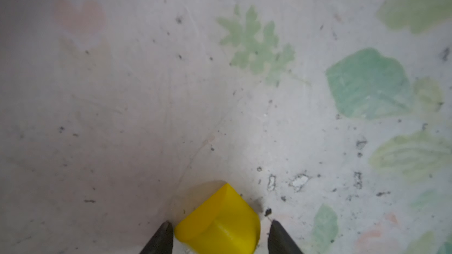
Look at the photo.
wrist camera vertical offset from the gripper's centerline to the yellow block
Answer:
up by 1.3cm
